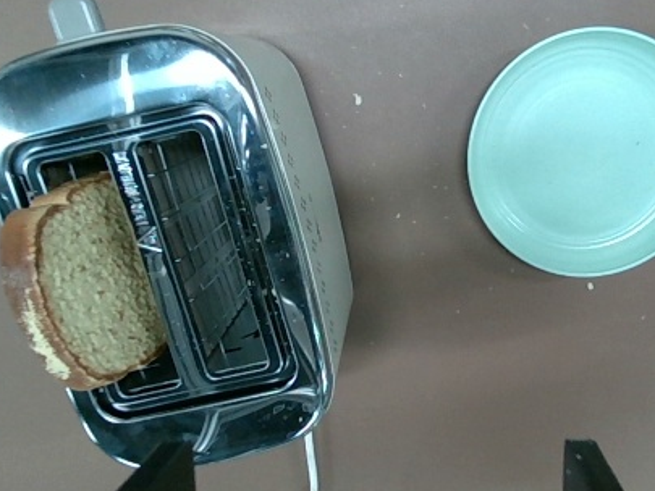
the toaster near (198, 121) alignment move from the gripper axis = 104mm left, 97mm up
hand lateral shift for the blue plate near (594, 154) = 152mm right
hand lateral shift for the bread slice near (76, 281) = 162mm left
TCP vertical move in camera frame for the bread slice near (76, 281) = Up
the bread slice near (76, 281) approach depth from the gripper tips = 148mm
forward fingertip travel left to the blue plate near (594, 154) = 358mm
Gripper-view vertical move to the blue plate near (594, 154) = Up
